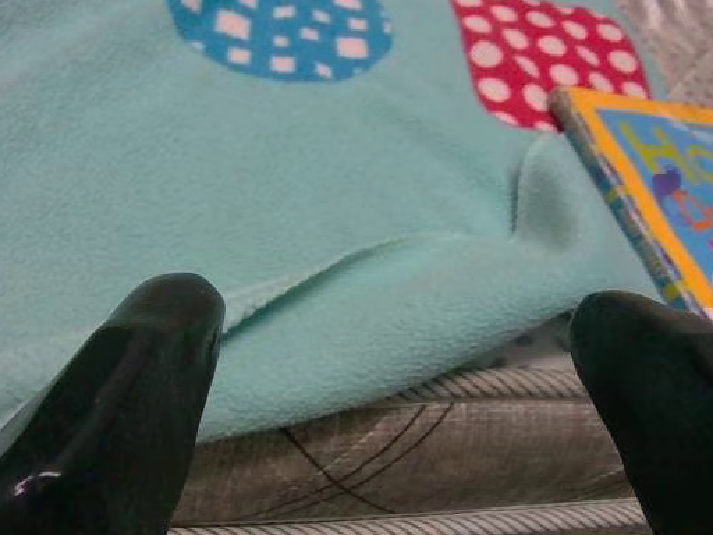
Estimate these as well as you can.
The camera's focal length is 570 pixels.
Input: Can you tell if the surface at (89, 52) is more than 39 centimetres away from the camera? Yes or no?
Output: no
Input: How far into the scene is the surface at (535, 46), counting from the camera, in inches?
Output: The surface at (535, 46) sits about 14.5 inches away.
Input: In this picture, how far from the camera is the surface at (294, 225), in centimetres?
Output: Approximately 22.0 centimetres.
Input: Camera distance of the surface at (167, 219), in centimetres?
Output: Around 20.8 centimetres.
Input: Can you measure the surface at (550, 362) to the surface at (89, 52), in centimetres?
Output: My estimate is 23.7 centimetres.
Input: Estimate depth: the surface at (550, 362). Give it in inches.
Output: Estimated at 8.9 inches.
